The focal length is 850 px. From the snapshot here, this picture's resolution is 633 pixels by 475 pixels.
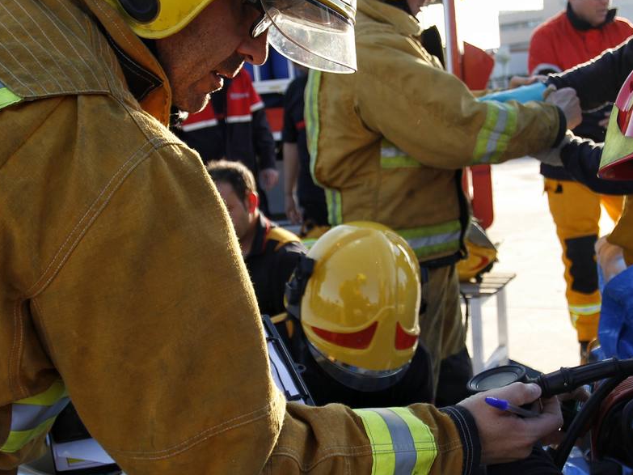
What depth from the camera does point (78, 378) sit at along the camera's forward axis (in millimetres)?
1192

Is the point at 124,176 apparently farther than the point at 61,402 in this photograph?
No

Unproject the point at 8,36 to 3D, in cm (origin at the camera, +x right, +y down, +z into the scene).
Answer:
(-44, -29, 122)

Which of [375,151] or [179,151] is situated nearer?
[179,151]

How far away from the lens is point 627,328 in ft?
9.37

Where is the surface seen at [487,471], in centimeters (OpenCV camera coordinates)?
(35, 48, 175)

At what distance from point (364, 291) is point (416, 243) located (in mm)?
876

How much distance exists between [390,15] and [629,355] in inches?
66.2

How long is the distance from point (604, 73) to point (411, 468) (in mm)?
2634

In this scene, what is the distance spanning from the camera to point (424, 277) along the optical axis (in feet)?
11.4

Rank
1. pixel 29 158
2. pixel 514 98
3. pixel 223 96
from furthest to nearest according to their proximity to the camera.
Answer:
pixel 223 96, pixel 514 98, pixel 29 158

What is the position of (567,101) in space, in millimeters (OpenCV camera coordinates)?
(1047, -565, 3526)

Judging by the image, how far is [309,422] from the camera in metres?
1.44

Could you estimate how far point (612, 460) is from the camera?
2.35 m

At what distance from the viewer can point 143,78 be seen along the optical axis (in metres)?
1.47

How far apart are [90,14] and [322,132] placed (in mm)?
2286

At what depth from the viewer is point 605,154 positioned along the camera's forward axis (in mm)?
1818

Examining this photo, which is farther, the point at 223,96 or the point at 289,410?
the point at 223,96

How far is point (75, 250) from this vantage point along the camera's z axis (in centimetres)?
114

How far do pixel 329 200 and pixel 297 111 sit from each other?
203 cm

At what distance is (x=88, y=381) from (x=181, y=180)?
0.31 m

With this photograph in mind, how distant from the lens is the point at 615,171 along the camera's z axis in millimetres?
1875

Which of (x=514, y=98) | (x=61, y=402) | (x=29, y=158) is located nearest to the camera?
(x=29, y=158)
